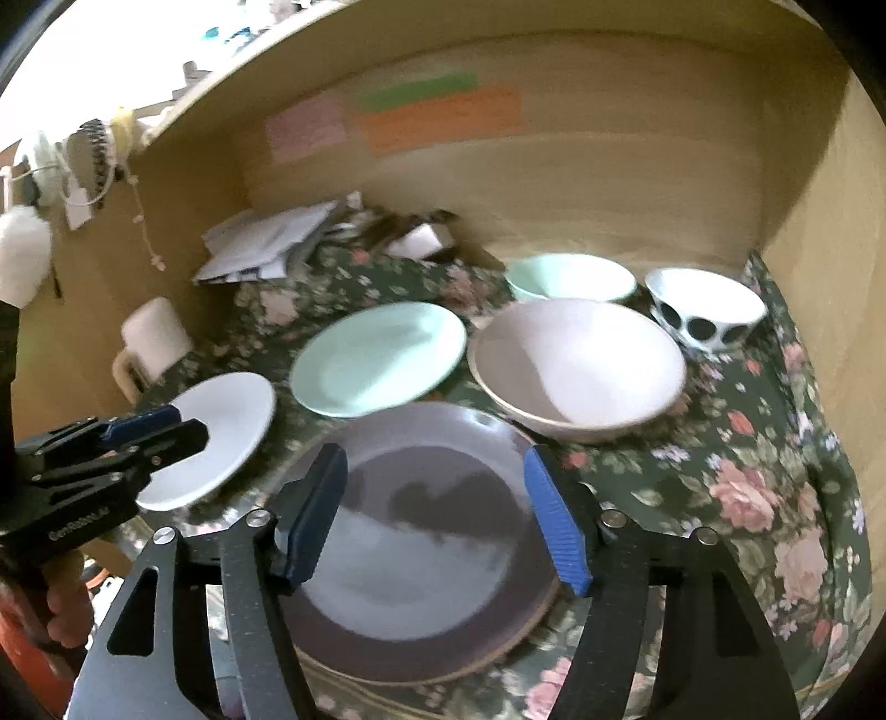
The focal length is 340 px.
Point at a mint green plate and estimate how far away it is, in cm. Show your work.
Position in the image: (380, 358)
Endpoints: (290, 383), (465, 333)
Span in pixels = √((465 − 290)² + (383 − 333)²) = 182 px
Physical span ≈ 18.7 cm
Depth = focal length × physical span ÷ span in pixels = 340 × 18.7 ÷ 182 = 34.9 cm
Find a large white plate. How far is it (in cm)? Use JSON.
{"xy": [235, 403], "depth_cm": 32.9}
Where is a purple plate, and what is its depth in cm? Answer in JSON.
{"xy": [435, 573], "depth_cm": 16.8}
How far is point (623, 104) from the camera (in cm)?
25.3
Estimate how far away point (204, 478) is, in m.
0.252
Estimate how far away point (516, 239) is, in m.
0.417
